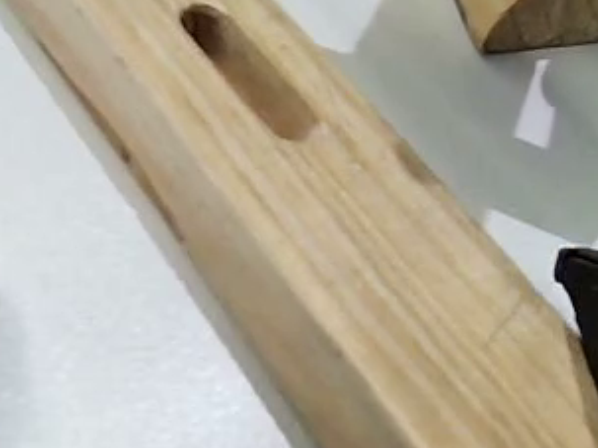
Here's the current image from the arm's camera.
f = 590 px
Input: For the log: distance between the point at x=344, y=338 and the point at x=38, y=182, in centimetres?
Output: Approx. 7.5 cm.
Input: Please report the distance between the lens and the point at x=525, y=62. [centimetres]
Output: Approx. 16.0 cm.
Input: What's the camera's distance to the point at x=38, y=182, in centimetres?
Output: Approx. 12.3 cm.
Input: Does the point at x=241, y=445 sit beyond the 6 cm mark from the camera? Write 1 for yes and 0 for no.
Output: 1
